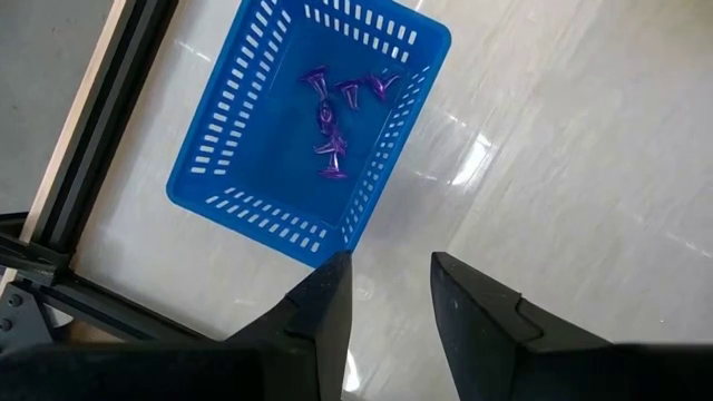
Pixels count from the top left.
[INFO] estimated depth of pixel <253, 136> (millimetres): 250
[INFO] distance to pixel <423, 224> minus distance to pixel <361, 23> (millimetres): 44
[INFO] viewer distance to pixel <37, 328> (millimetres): 256
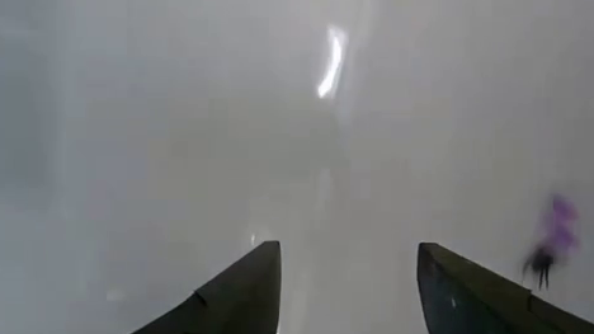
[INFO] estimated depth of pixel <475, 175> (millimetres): 263
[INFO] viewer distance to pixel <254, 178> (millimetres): 248
